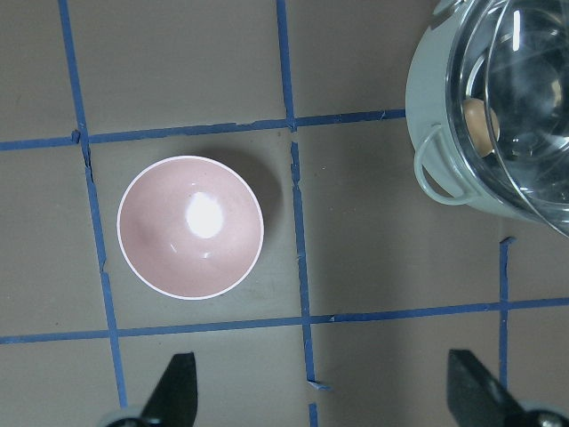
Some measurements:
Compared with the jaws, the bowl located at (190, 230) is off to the left.
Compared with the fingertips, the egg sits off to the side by 15.9 cm right.
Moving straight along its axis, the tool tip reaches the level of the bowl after 32.3 cm.
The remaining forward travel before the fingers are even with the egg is 24.1 cm.
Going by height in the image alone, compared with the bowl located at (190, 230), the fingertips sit lower.
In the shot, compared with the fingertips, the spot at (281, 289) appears higher.
